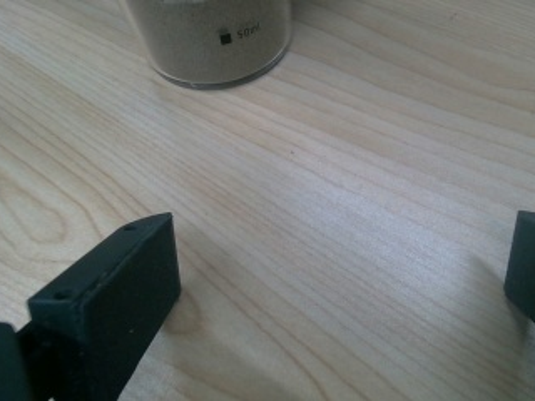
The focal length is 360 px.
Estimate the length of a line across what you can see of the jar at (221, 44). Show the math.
Physical size ≈ 6.3 cm
Edges: (144, 44), (288, 44)
Apparent size = 288 − 144 = 144 px
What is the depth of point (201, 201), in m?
0.139
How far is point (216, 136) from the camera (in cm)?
15.4
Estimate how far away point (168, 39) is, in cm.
14.6
